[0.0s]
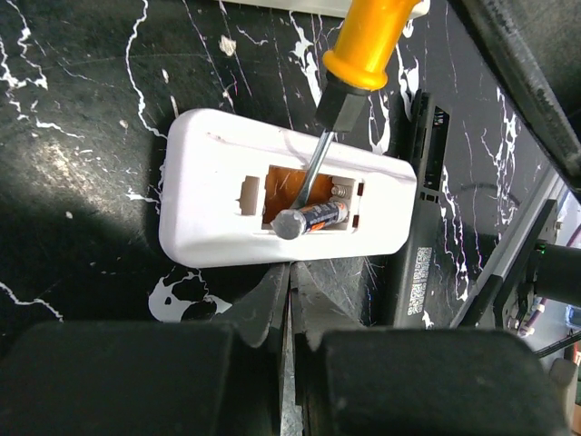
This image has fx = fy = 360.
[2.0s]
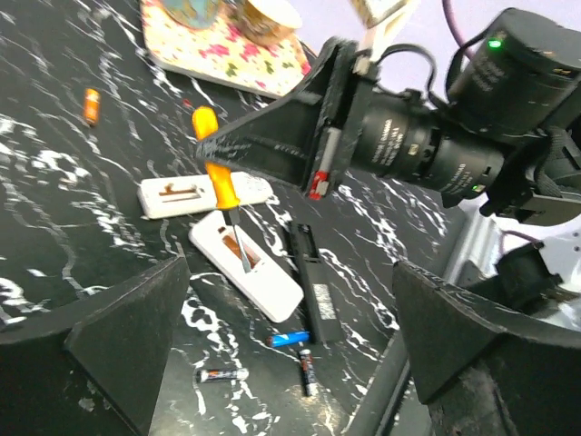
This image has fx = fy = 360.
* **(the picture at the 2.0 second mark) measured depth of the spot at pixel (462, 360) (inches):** 3
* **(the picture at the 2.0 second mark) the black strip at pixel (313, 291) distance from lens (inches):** 16
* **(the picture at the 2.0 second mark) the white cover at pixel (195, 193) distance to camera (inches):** 15
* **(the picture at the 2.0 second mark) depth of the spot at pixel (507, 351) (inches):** 3
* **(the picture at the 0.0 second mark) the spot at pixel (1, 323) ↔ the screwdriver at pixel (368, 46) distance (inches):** 5
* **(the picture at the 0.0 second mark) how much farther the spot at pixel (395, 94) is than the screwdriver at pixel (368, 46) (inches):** 4
